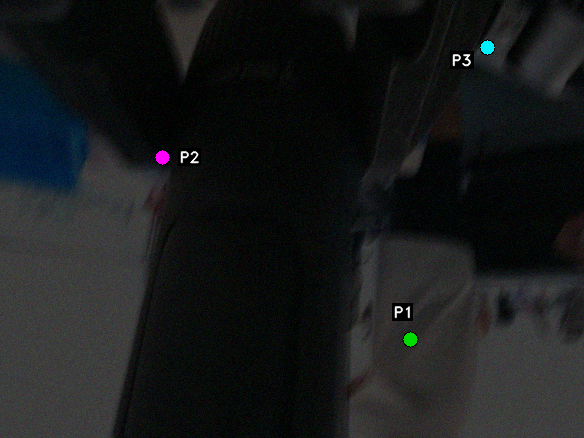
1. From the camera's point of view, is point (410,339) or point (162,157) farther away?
point (410,339)
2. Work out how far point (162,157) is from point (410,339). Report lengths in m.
0.932
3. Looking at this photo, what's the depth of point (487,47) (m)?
0.300
